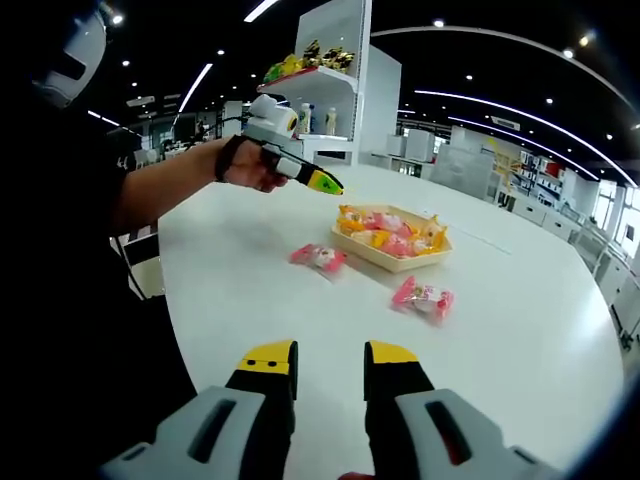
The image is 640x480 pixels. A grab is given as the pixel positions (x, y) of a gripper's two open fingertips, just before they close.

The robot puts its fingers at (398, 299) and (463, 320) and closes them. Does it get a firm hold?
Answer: No

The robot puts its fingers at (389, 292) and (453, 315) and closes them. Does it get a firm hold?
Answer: Yes

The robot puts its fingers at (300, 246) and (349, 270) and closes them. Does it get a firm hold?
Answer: Yes

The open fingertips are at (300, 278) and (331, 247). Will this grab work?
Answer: No

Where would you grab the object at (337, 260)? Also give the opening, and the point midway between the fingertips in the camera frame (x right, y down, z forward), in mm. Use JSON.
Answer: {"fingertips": [[297, 247], [349, 270]], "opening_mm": 89, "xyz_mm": [-9, 24, 295]}

